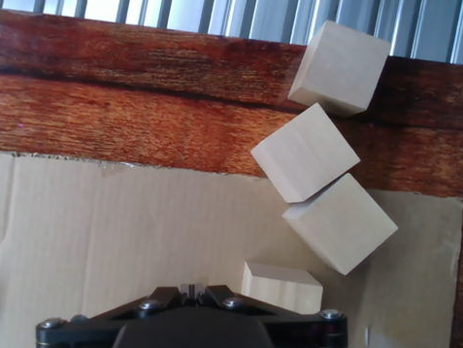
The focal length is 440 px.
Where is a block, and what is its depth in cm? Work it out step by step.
Position in the image: (304, 156)
Endpoints: (283, 126), (325, 184)
Size in the image = sqrt((325 - 283)^2 + (184 - 126)^2) = 72 px
Physical size: about 5.9 cm
Distance from the camera = focal length * physical size / size in the image = 440 * 5.9 / 72 = 36.1 cm
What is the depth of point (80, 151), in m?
0.42
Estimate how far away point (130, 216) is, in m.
0.42
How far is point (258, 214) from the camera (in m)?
0.42
